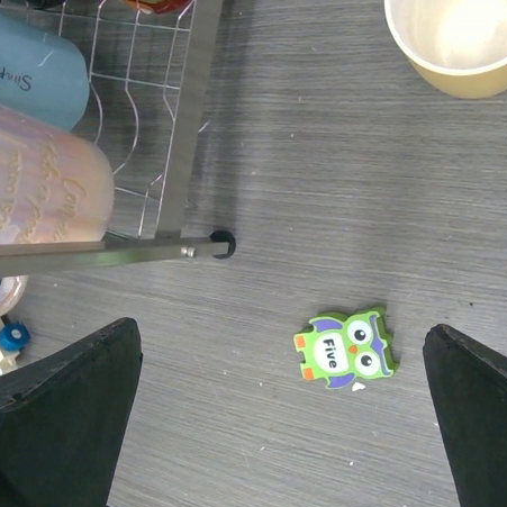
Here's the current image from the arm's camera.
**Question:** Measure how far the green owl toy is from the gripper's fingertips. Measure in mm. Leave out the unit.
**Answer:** 211

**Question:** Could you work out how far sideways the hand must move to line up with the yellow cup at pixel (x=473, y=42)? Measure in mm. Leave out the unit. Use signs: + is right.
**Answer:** 121

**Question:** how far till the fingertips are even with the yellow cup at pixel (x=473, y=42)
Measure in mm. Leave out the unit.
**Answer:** 232

